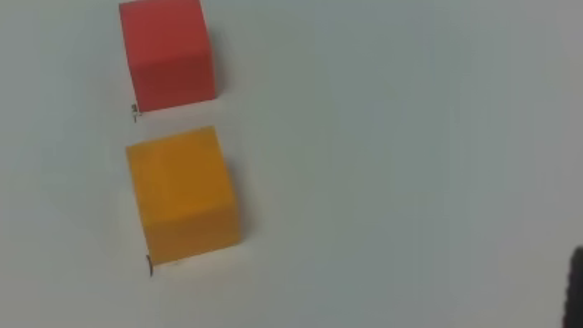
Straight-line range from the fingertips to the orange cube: 25 cm.
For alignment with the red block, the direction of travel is left.
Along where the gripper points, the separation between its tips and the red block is 30 cm.
